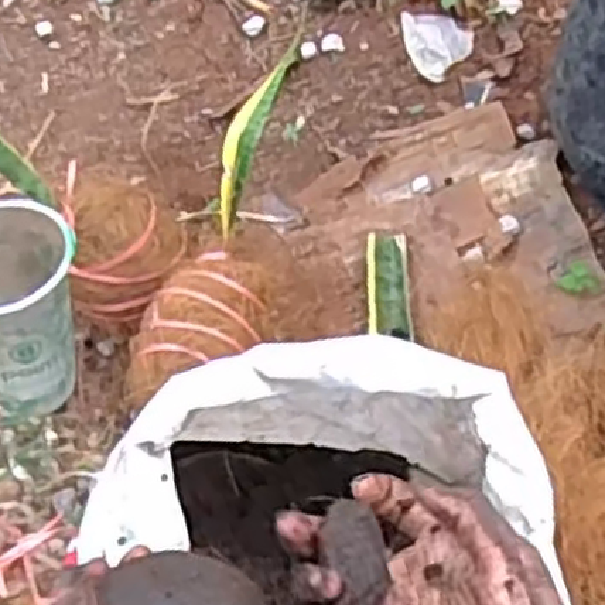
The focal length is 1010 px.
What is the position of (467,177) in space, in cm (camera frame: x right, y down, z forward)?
(12.7, -9.8, 78.5)

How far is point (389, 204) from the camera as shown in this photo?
0.78 metres

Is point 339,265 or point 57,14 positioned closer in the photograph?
point 339,265

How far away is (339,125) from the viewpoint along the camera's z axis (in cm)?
82.9

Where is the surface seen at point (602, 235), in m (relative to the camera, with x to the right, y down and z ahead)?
(0.225, -0.052, 0.774)

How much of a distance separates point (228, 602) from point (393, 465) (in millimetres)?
242

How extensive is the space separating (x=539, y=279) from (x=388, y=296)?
10.9 cm

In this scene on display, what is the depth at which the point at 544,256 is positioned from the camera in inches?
29.56

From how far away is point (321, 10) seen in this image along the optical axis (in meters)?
0.88

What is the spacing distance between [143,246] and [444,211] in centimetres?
23.3

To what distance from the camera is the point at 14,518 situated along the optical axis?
2.277 feet

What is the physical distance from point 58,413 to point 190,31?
36.3 cm

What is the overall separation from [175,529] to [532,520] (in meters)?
0.16

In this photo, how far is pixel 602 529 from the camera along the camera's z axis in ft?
1.73

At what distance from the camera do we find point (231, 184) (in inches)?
28.59

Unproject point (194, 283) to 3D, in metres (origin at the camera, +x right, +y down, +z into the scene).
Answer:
(-0.074, -0.013, 0.681)

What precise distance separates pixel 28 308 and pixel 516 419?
1.030ft

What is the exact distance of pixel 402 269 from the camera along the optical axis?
0.75 metres

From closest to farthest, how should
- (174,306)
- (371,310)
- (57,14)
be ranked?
(174,306) < (371,310) < (57,14)

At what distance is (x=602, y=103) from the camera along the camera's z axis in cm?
70.5

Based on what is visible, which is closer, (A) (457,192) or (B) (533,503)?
(B) (533,503)

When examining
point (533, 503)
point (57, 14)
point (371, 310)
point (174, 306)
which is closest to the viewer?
point (533, 503)

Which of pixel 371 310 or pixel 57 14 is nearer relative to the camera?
pixel 371 310
